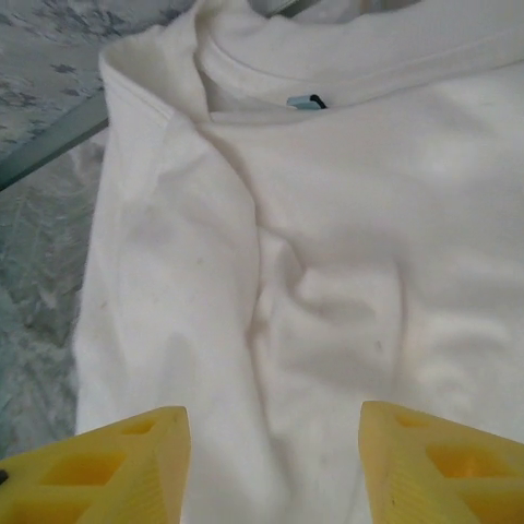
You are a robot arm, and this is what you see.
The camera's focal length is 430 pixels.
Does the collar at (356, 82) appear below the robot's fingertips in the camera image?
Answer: No.
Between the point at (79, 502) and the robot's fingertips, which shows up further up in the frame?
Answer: The robot's fingertips are further up in the frame.
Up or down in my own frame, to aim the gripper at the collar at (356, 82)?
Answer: It's up in the gripper's frame.
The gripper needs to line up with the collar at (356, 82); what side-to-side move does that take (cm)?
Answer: Just about 3.2 cm right.
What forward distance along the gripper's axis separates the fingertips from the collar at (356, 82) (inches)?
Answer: About 4.1 in along the axis.
